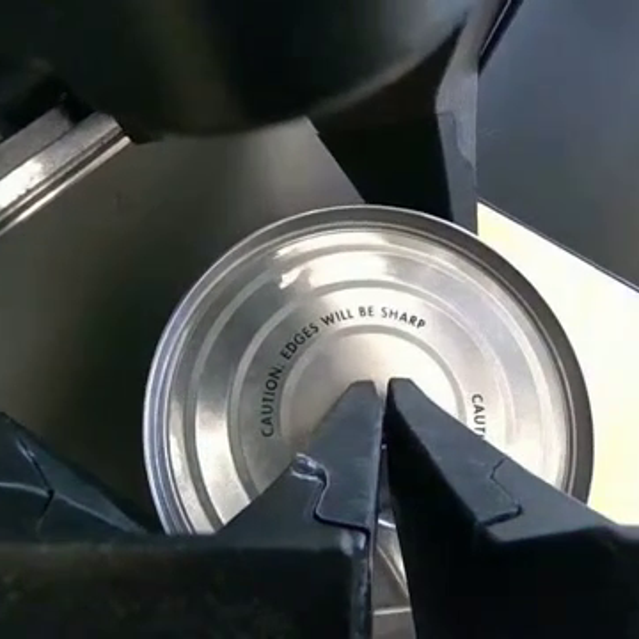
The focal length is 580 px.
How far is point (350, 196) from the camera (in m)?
0.19
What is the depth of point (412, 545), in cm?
8.4
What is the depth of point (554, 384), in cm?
11.6
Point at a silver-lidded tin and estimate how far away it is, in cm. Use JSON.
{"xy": [361, 293], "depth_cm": 11.3}
